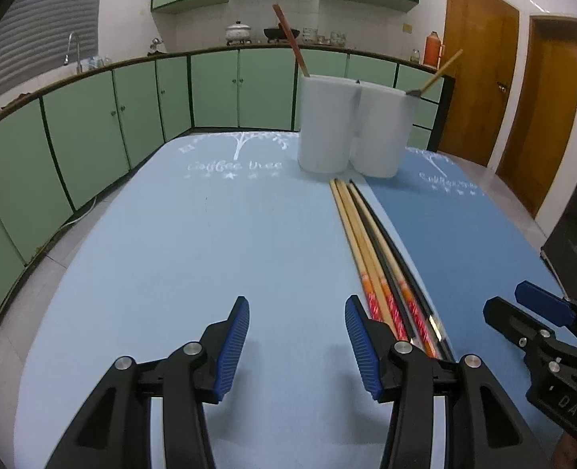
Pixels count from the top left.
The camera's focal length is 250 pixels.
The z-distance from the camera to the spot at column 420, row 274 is 7.3 in.
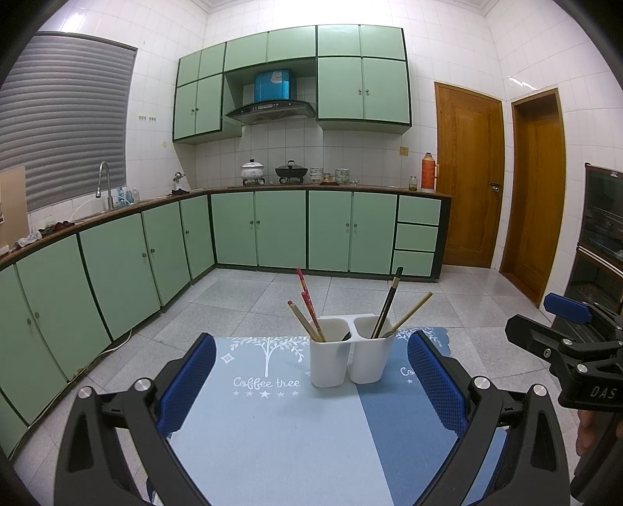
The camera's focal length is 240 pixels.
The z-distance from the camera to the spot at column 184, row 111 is 73.1 in.
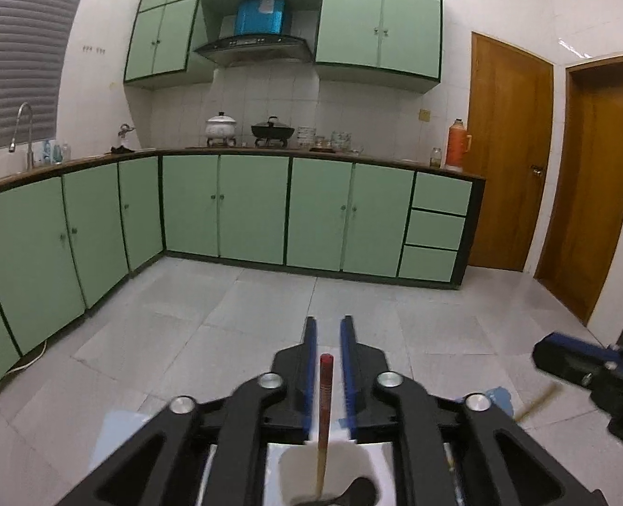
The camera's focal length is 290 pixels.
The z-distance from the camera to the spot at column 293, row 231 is 71.3 in.
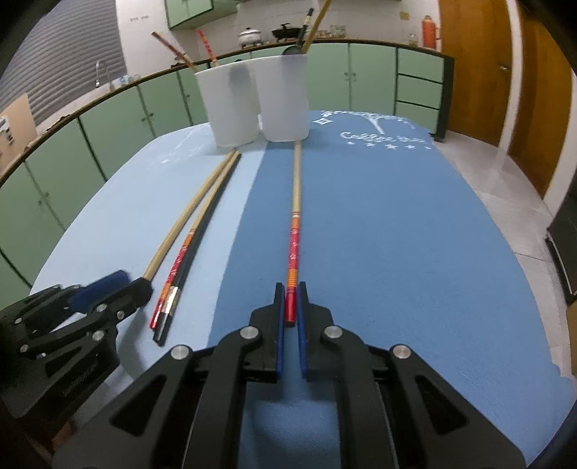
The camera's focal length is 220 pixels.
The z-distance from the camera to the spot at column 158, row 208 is 8.3 in.
